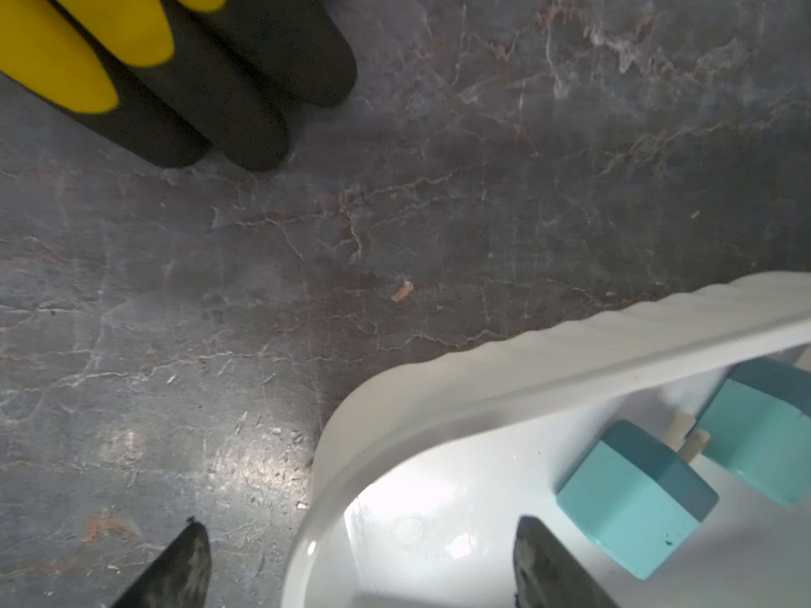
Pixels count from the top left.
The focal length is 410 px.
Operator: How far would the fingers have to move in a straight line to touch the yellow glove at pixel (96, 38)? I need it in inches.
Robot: Roughly 5.3 in
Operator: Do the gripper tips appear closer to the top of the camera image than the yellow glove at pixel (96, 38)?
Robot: No
